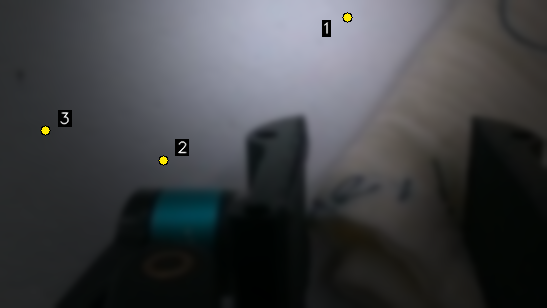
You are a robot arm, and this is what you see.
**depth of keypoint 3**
The depth is 11.4 centimeters.

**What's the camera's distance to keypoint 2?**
Approximately 11.3 centimeters.

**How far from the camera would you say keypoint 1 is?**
The depth is 13.3 centimeters.

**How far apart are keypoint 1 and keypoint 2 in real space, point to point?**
Straight line: 5.3 centimeters.

